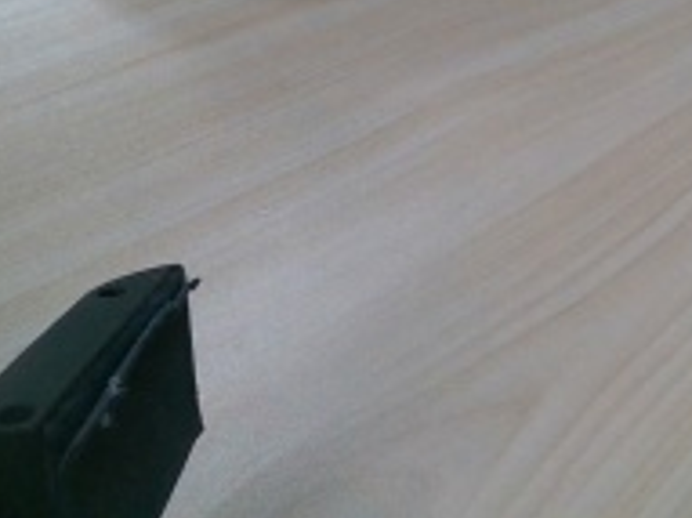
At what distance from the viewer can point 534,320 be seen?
17.9 cm

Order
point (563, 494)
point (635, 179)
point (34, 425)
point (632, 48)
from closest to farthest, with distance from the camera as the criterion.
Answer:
point (34, 425) → point (563, 494) → point (635, 179) → point (632, 48)

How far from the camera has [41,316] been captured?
0.156m

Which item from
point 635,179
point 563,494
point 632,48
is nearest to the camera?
point 563,494

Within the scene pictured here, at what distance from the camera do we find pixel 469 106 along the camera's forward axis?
0.697 feet

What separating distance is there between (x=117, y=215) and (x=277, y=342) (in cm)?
4.4

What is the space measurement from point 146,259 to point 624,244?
0.384 ft

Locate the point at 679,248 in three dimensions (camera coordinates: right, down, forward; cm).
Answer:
(8.8, -0.3, 20.1)

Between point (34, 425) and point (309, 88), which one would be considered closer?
point (34, 425)

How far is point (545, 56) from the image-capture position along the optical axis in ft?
0.755

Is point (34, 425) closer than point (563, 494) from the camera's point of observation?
Yes

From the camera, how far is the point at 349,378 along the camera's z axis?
163mm

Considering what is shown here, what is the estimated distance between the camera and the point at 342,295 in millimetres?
173

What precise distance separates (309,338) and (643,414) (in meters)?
0.077

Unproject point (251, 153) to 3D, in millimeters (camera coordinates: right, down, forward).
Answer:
(-22, -25, 188)

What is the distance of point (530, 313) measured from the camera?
0.592 feet

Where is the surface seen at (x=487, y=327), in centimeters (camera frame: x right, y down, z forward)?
(3.2, 1.5, 17.6)

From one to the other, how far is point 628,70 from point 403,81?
0.075 meters

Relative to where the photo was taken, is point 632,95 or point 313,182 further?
point 632,95

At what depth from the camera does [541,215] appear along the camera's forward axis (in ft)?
0.646

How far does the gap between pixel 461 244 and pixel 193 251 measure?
0.062 metres

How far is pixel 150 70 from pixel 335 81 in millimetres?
46

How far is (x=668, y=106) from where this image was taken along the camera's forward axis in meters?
0.231
